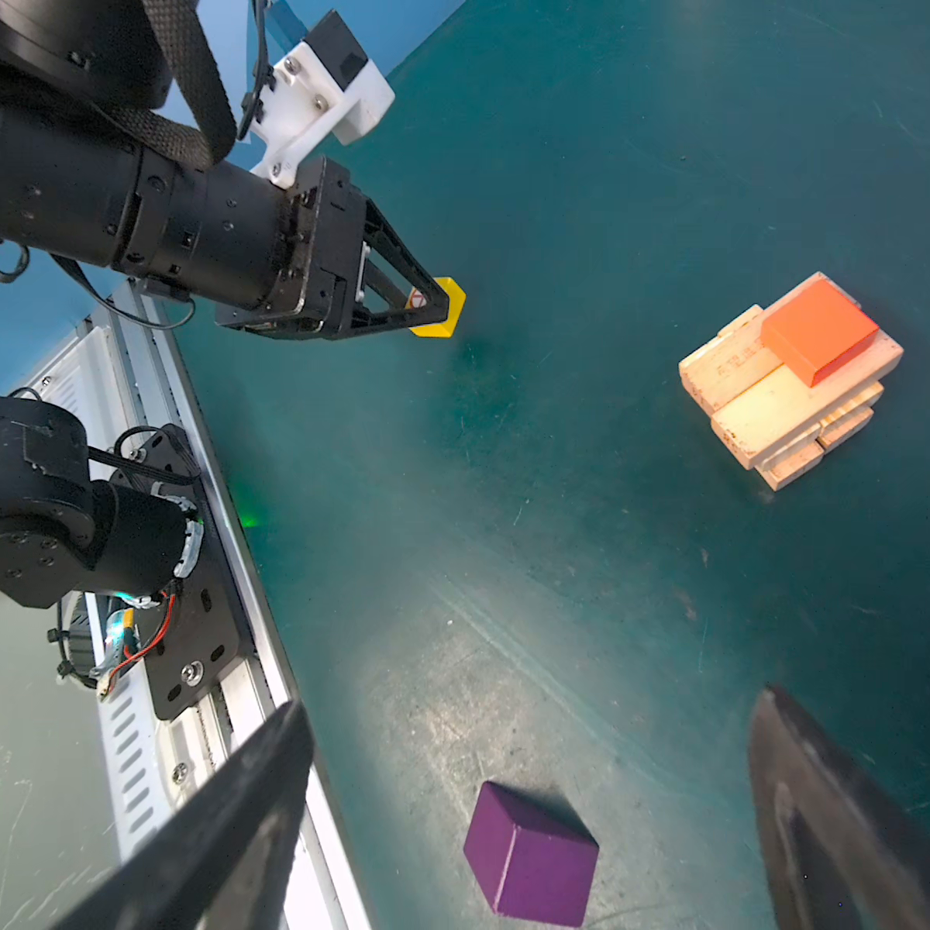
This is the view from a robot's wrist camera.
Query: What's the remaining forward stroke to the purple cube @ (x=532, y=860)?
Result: about 5.2 centimeters
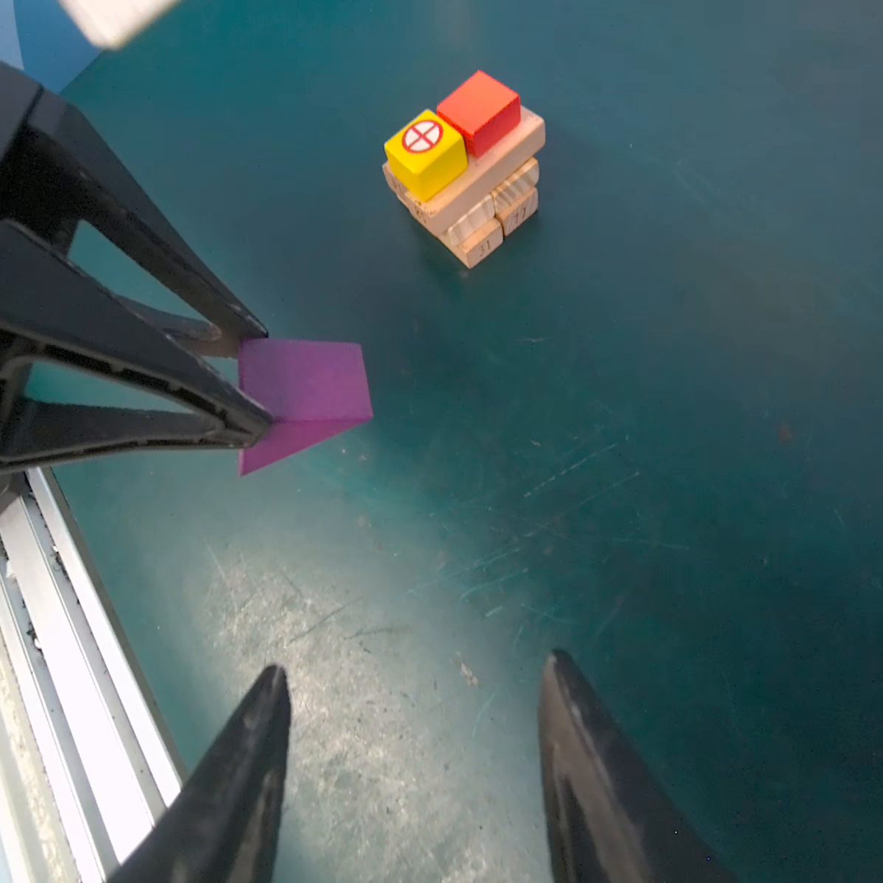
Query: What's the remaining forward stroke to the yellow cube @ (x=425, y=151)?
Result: about 20.2 centimeters
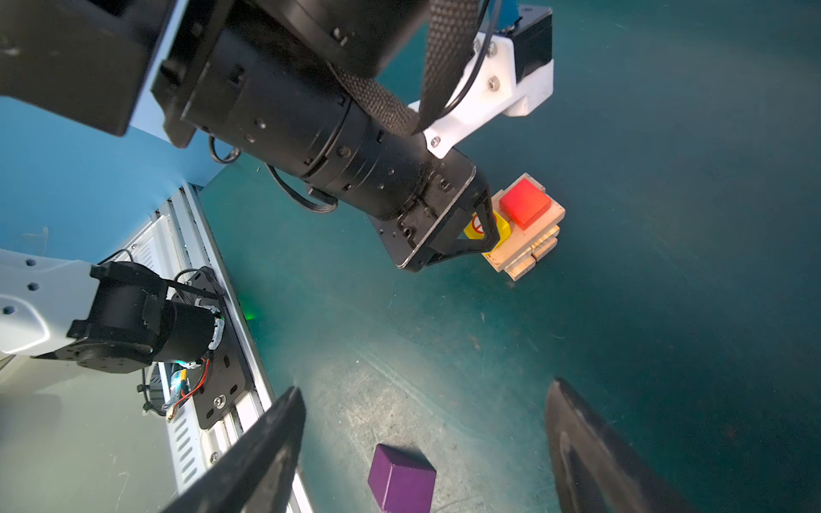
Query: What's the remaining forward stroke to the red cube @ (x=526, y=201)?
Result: about 16.7 centimeters
